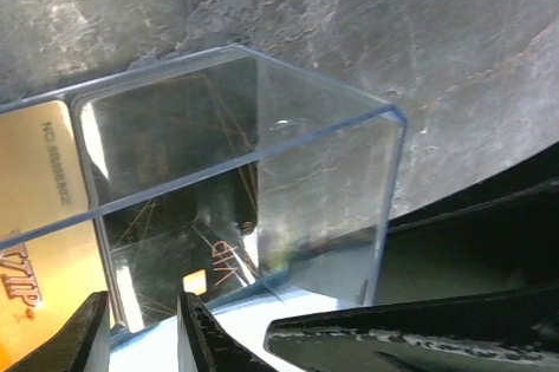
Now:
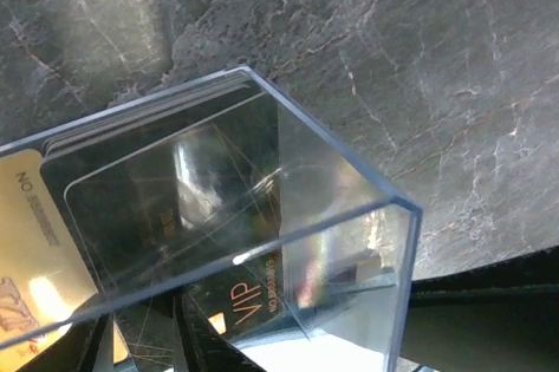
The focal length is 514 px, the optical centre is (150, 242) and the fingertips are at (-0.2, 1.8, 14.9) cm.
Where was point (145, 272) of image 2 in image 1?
[146, 224]
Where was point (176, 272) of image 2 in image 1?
[169, 226]
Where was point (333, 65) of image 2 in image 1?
[304, 54]
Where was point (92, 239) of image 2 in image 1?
[103, 189]
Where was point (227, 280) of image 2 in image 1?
[209, 235]
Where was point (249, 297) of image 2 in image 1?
[228, 257]
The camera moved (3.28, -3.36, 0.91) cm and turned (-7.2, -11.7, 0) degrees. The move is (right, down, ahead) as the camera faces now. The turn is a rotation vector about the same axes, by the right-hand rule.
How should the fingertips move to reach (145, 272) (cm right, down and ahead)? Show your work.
In image 1: (146, 224)
Lens distortion: small
Corrected for the turn = (146, 224) rotated by (7.2, 11.7, 0) degrees = (253, 157)
Shift in y = 157 − 272 = -115 px
Pixels from centre = 157 − 242 = -85 px
Depth = (focal length × move down − pixels from centre × move ahead) ÷ shift = (514 × (-3.36) − (-85) × 0.91) ÷ (-115) = (-1727.04 − (-77.35)) ÷ (-115) = -1649.69 ÷ (-115) = 14.3 cm
Right of the camera = (x − centre x) × depth ÷ focal length = (145 − 150) × 14.3 ÷ 514 = -0.1 cm
Down from the camera = (y − centre y) × depth ÷ focal length = (272 − 242) × 14.3 ÷ 514 = 0.8 cm
From the fingertips = (right, down, depth) − fingertips = (-0.1, 0.8, 14.3) − (-0.2, 1.8, 14.9) = (0.1, -1.0, -0.6) cm
Between the fingers? maybe
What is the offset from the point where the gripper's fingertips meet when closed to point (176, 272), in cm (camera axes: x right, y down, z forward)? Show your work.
In image 1: (169, 226)
Lens distortion: small
Corrected for the turn = (169, 226) rotated by (7.2, 11.7, 0) degrees = (277, 159)
Shift in y = 159 − 272 = -113 px
Pixels from centre = 159 − 242 = -83 px
Depth = (focal length × move down − pixels from centre × move ahead) ÷ shift = (514 × (-3.36) − (-83) × 0.91) ÷ (-113) = (-1727.04 − (-75.53)) ÷ (-113) = -1651.51 ÷ (-113) = 14.6 cm
Right of the camera = (x − centre x) × depth ÷ focal length = (176 − 150) × 14.6 ÷ 514 = 0.7 cm
Down from the camera = (y − centre y) × depth ÷ focal length = (272 − 242) × 14.6 ÷ 514 = 0.9 cm
From the fingertips = (right, down, depth) − fingertips = (0.7, 0.9, 14.6) − (-0.2, 1.8, 14.9) = (0.9, -0.9, -0.3) cm
Between the fingers? maybe
